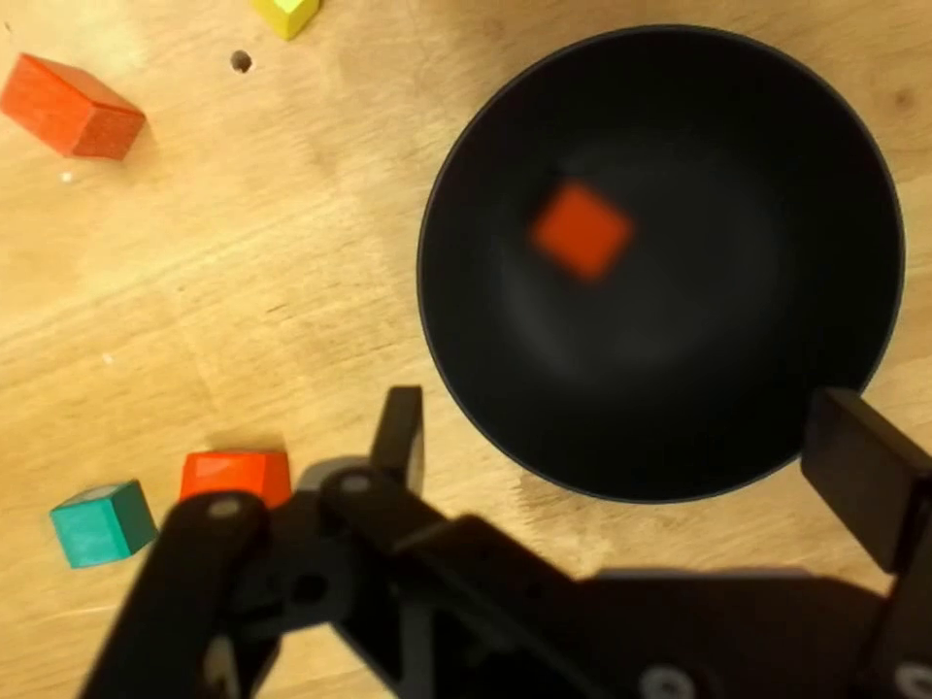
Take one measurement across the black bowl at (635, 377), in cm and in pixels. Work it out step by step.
Real span ≈ 16.8 cm
Edge pixels: (485, 435), (832, 88)
Span in pixels = √((832 - 485)² + (435 - 88)²) = 491 px
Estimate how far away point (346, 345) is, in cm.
34.1
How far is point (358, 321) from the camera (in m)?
0.337
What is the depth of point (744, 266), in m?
0.307
